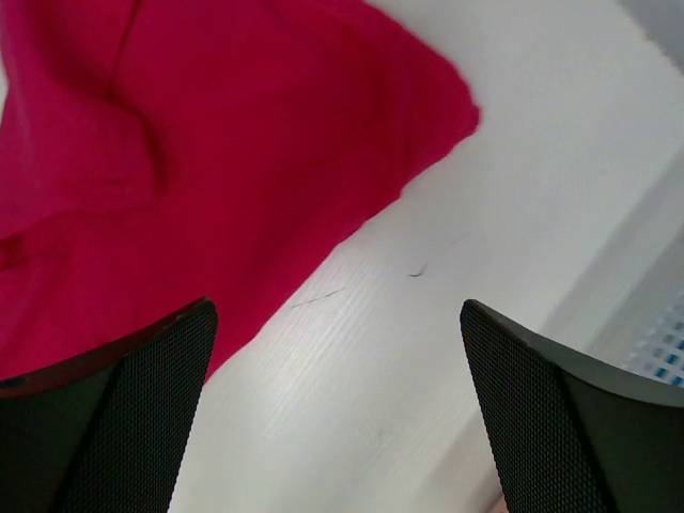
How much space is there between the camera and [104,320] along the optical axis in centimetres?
24.6

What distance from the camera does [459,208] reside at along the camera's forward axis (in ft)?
0.87

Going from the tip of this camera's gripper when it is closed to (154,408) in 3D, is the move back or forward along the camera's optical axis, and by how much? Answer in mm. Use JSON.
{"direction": "back", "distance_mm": 48}

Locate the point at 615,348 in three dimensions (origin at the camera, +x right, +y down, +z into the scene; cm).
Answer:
(19.8, 6.8, 30.2)

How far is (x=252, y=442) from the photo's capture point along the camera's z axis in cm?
28.4

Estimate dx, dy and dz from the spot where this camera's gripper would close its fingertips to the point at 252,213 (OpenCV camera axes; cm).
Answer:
(-4.9, -4.2, 9.1)

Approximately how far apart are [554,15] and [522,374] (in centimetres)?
23.7

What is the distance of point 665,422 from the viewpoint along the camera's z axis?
0.180 feet

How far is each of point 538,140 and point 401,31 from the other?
0.11 meters

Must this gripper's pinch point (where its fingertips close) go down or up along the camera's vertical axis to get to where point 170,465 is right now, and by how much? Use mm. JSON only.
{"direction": "down", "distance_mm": 38}

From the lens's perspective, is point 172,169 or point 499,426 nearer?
point 499,426

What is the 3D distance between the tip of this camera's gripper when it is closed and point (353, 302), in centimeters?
12.1

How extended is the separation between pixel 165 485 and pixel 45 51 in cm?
19.7

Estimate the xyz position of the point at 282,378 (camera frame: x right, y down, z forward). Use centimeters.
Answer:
(-4.0, 8.1, 27.6)

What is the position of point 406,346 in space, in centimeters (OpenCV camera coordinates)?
(4.2, 6.1, 28.2)

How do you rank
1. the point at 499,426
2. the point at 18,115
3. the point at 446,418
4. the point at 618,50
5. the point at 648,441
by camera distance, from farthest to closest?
the point at 446,418, the point at 618,50, the point at 18,115, the point at 499,426, the point at 648,441

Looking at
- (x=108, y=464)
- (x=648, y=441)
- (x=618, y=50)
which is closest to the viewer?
(x=648, y=441)

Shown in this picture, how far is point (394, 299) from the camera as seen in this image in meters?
0.27

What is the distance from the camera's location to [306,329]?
27.0 cm

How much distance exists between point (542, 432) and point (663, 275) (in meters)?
0.28

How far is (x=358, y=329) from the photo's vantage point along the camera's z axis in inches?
10.82

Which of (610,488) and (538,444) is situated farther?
(538,444)

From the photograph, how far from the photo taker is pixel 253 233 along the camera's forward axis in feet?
0.79

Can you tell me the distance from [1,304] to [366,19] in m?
0.26

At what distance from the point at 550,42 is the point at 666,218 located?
0.479 ft

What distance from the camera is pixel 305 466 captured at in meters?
0.29

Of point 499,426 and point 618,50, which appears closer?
point 499,426
